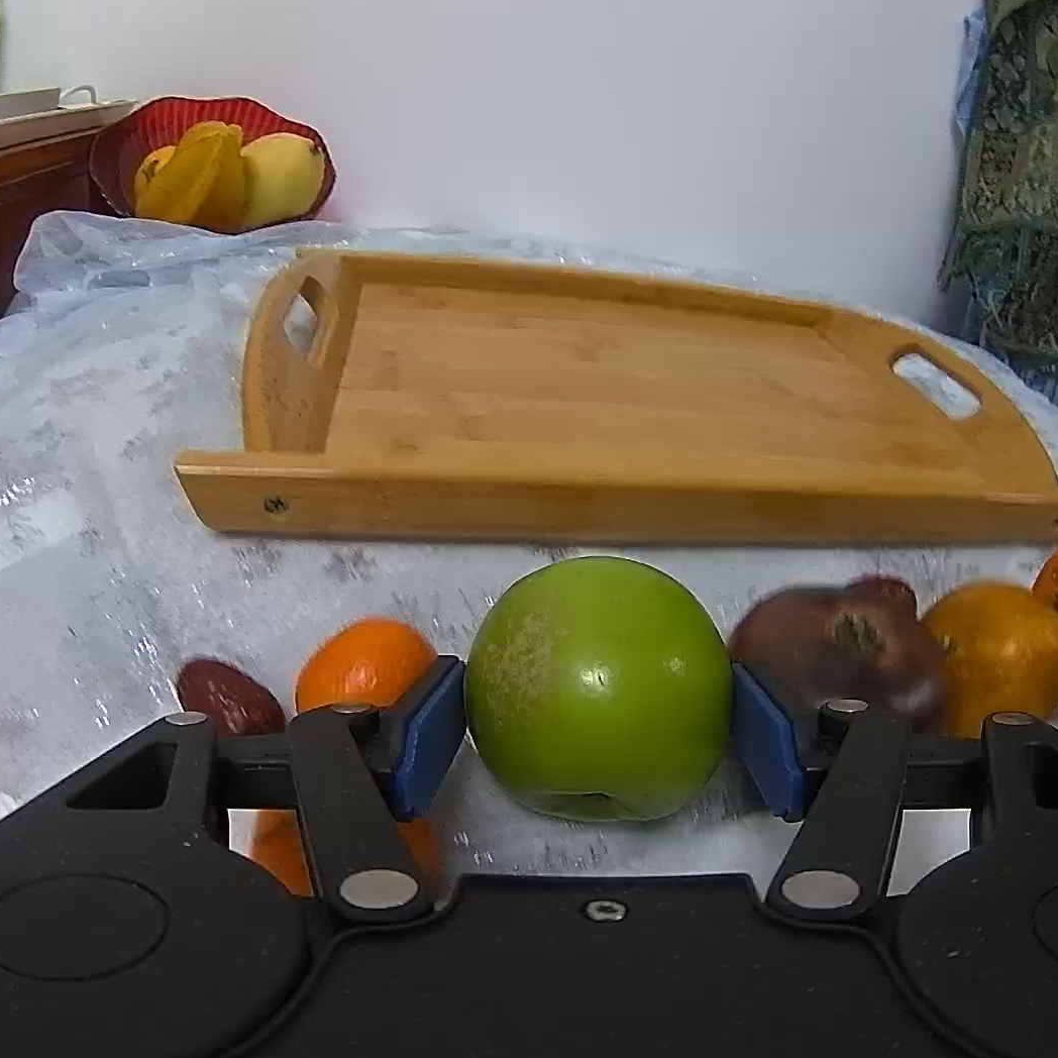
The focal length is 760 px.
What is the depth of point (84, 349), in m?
0.321
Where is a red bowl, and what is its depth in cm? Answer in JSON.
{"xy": [155, 123], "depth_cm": 52.5}
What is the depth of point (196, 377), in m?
0.301
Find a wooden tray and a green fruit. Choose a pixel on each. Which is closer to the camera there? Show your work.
Wooden tray: pixel (458, 397), depth ≈ 30.8 cm
Green fruit: pixel (599, 674), depth ≈ 12.8 cm
Depths: 12.8 < 30.8
Closer to the camera: green fruit
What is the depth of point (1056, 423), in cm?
50.6
